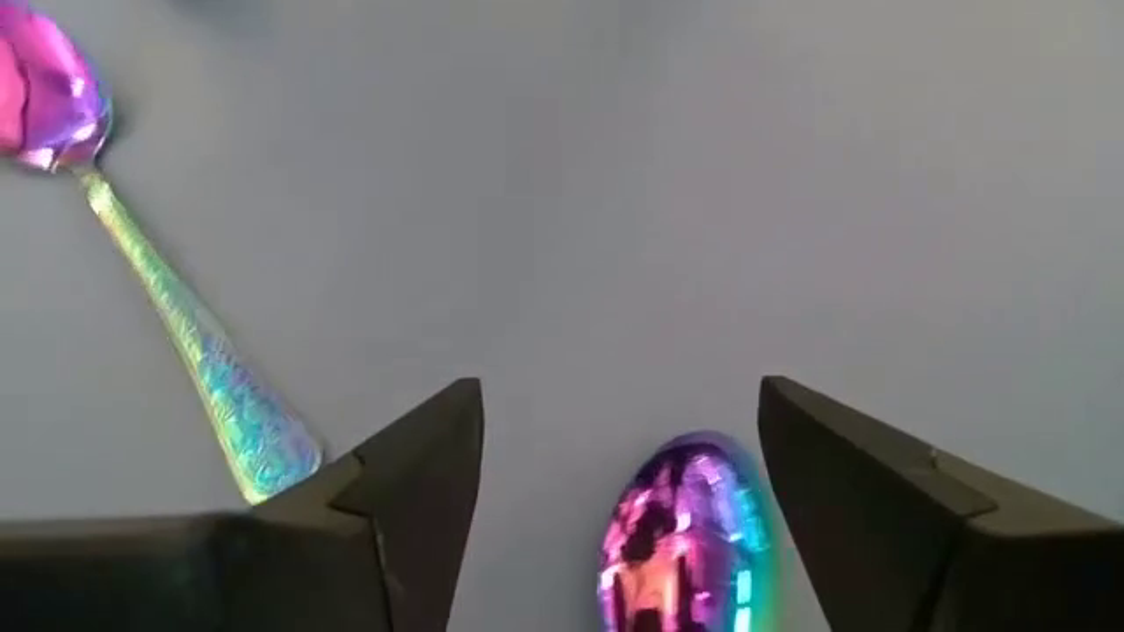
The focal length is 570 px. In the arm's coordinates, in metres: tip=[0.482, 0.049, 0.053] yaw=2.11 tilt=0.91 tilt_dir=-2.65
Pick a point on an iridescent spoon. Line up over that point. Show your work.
Iridescent spoon: at (57, 107)
Where the gripper would land: (588, 485)
Gap right in the picture ≈ -0.171 m
Gap up in the picture ≈ 0.111 m
Picture right, in the arm's axes = (cos(yaw), sin(yaw)) = (cos(2.11), sin(2.11)) = (-0.513, 0.858)
Picture up, in the arm's axes = (-sin(yaw), cos(yaw)) = (-0.858, -0.513)
Move = gap right · picture right + gap up · picture up = -0.171 · (-0.513, 0.858) + 0.111 · (-0.858, -0.513) = (-0.008, -0.204) m
Goal = tip + move = (0.482, 0.049) + (-0.008, -0.204) = (0.474, -0.155) m
Length of the move = √((-0.008)² + (-0.204)²) = 0.204 m
Lined up before moving (within 0.02 m)? 0.204 ≥ 0.02, so no
